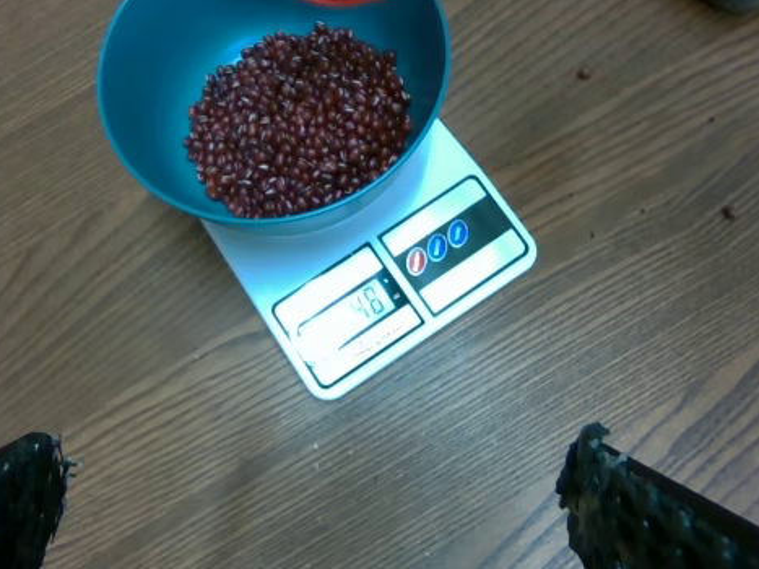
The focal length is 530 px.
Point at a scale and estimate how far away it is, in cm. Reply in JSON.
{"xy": [356, 285], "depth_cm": 29.9}
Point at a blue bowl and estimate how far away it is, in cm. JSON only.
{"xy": [182, 26], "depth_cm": 29.3}
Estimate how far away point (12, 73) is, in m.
0.39
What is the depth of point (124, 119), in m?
0.26
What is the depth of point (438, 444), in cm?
29.0
